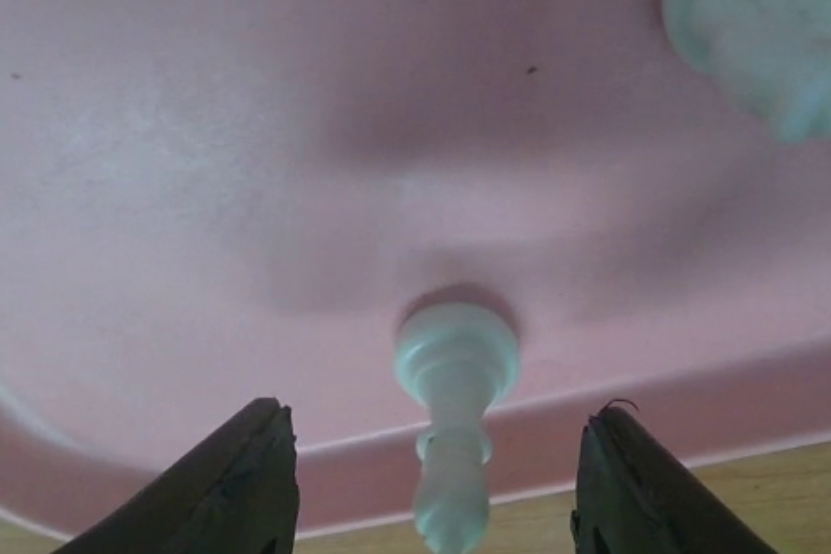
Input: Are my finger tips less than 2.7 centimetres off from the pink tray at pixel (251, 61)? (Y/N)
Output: N
